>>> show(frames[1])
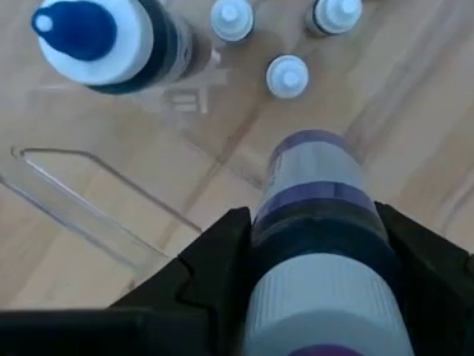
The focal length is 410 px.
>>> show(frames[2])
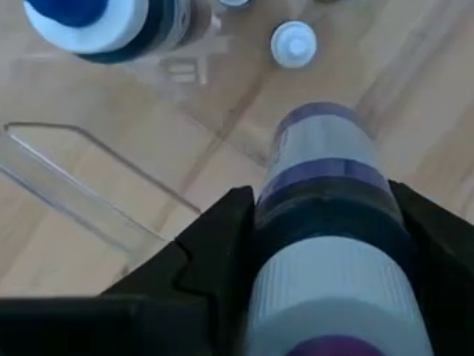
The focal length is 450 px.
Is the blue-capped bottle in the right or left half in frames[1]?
left
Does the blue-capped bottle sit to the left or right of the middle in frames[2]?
left
